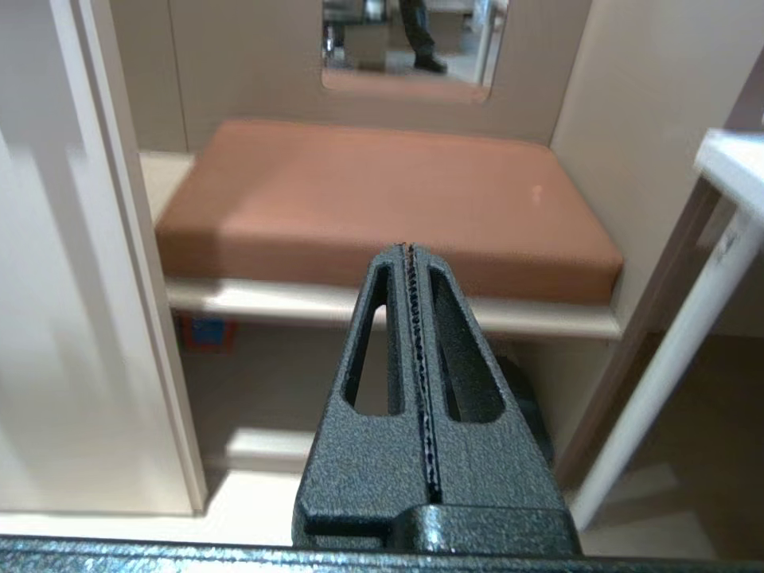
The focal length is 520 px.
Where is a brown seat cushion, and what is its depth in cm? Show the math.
Pixel: (299, 196)
Endpoints: (174, 195), (599, 224)
Apparent span = sqrt((599 - 174)^2 + (224 - 195)^2) = 426 px
Physical span: about 68.1 cm
Distance from the camera = focal length * physical span / apparent span = 520 * 68.1 / 426 = 83.1 cm
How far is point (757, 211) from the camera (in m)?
0.497
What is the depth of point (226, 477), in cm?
98.7
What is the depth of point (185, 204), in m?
0.780
